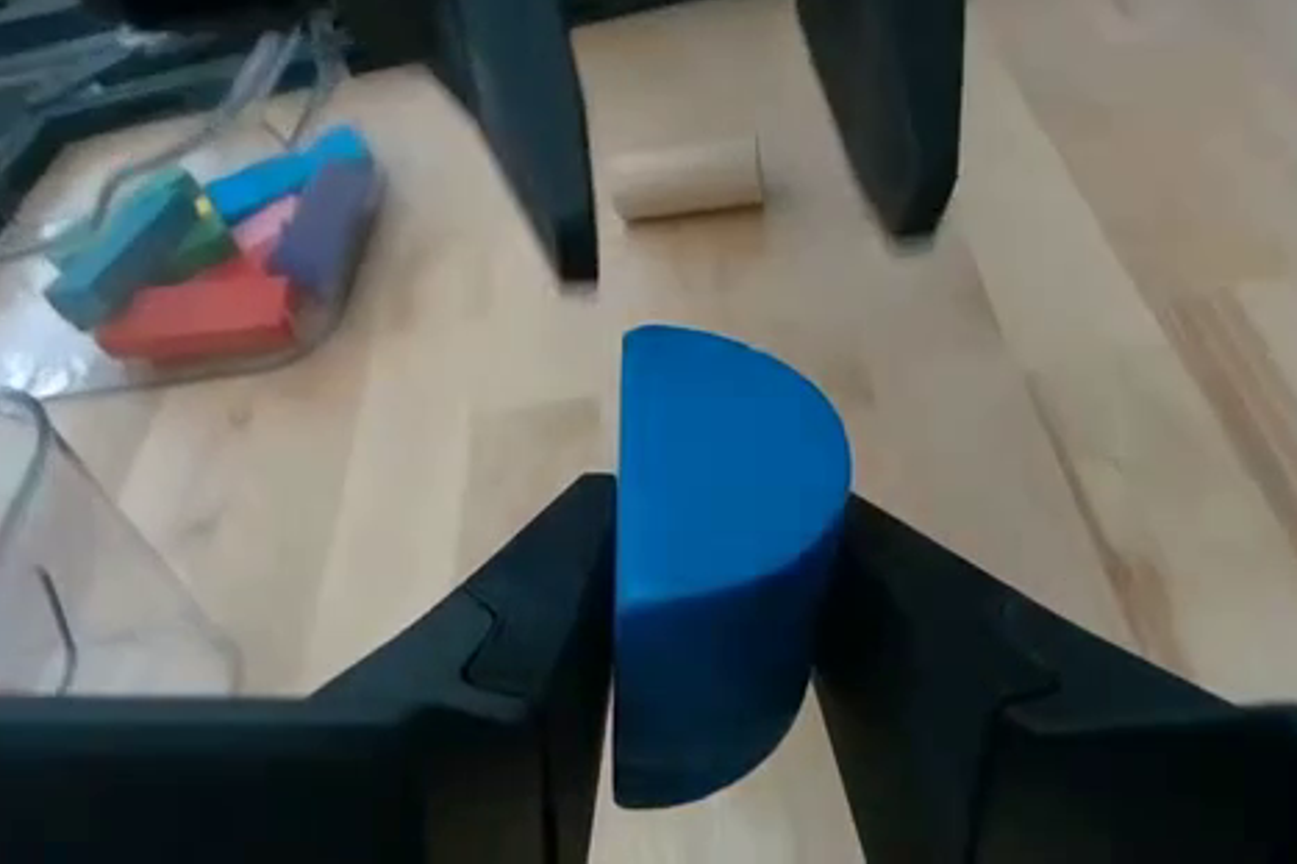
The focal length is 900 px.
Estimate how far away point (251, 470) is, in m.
0.33
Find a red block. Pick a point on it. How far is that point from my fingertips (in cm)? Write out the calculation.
Where the fingertips would meet: at (712, 531), depth ≈ 11.0 cm
Red block: at (218, 318), depth ≈ 35.9 cm
Ahead = object depth − fingertip depth = 35.9 − 11.0 = 24.9 cm
Right of the fingertips ≈ -17.4 cm
Down from the fingertips ≈ -4.1 cm
Distance = √(ahead² + right² + down²) = √(24.9² + (-17.4)² + (-4.1)²) = 30.7 cm
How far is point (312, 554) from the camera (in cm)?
30.1
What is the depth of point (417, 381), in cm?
34.5
